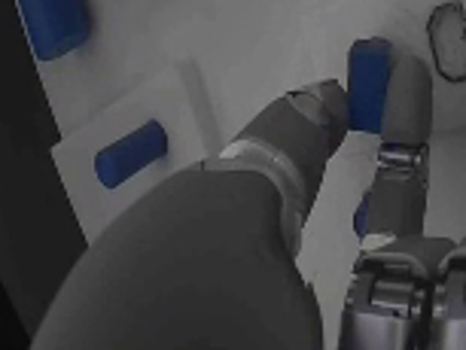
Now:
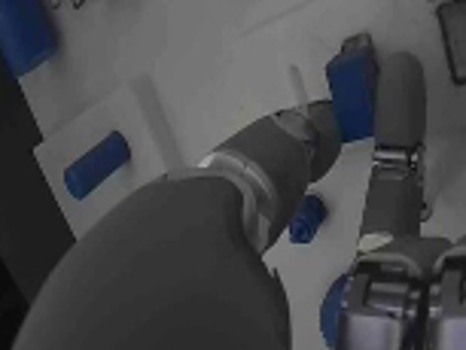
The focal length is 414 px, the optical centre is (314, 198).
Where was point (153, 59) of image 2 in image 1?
[203, 40]
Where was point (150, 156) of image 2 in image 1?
[190, 142]
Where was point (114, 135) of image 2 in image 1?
[150, 123]
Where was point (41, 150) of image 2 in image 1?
[58, 149]
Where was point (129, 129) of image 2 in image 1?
[168, 115]
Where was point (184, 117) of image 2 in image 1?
[233, 105]
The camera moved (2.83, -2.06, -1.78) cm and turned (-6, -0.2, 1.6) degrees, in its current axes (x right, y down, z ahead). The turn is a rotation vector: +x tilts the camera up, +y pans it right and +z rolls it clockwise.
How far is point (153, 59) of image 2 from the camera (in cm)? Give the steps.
Same point in image 1: (203, 40)
Lens distortion: too large to triangulate
Estimated depth ≈ 19.7 cm
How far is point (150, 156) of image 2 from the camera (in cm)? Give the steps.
Same point in image 1: (190, 142)
Lens distortion: too large to triangulate
Estimated depth ≈ 21.1 cm
